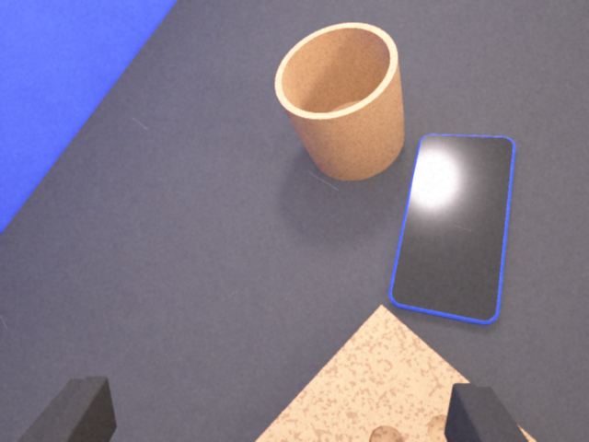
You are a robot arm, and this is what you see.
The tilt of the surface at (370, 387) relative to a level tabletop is 0 deg.
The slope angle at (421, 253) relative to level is 0 deg.
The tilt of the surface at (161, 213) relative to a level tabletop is 0 deg.
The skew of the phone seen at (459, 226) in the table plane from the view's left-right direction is 73 deg.
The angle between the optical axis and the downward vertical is 32 deg.
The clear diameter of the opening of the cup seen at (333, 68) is 84 mm.
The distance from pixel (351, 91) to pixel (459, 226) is 162 mm.
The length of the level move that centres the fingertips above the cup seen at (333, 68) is 233 mm.
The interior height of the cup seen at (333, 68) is 82 mm.
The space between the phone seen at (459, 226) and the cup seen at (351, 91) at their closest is 14 mm.
